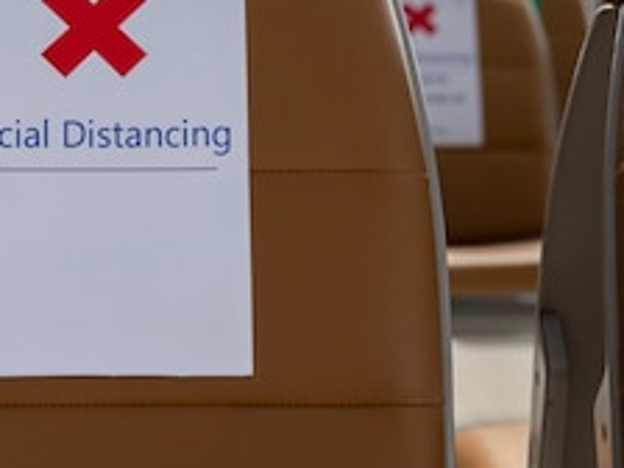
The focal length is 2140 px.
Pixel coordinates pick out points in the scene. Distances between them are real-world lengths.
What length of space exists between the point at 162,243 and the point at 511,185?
6.98 ft

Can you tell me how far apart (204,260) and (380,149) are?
0.16 metres

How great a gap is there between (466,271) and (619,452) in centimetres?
173

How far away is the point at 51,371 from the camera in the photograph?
1.60m

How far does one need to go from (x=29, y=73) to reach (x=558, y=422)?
0.58m

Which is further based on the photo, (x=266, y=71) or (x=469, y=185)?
(x=469, y=185)

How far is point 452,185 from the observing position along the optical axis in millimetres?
3686

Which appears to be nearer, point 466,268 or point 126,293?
point 126,293

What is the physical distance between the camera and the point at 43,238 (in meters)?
1.61

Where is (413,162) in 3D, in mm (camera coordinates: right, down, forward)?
(76, -54, 1637)

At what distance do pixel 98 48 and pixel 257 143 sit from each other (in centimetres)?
14

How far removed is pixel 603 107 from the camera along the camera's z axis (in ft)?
6.05

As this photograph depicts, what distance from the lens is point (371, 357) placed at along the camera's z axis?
5.31 feet

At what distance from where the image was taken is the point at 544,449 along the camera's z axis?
189 centimetres

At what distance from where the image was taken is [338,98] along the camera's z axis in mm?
1633

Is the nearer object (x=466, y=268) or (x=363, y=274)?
(x=363, y=274)

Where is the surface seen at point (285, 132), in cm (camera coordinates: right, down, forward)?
(-2, -8, 163)

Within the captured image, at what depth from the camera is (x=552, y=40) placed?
13.8 ft

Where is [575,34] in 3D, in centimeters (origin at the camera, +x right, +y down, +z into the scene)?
(50, -38, 419)

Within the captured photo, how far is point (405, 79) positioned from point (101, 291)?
0.28m

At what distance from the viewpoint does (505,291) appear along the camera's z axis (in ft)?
11.2
